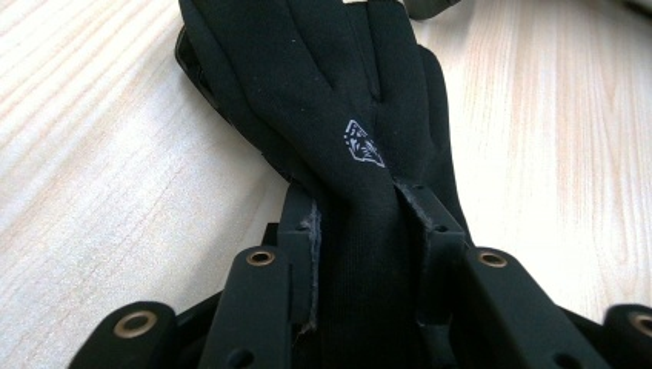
1. Please tell me the depth of the black glove at (339, 100) as seen from the camera. Use inches.
The camera is 3.7 in from the black glove at (339, 100).
2. Out of the spot at (542, 25) and the spot at (377, 53), which is closer in?
The spot at (377, 53) sits closer.
3. the depth at the spot at (372, 319)? Use inches.
Approximately 3.2 in.
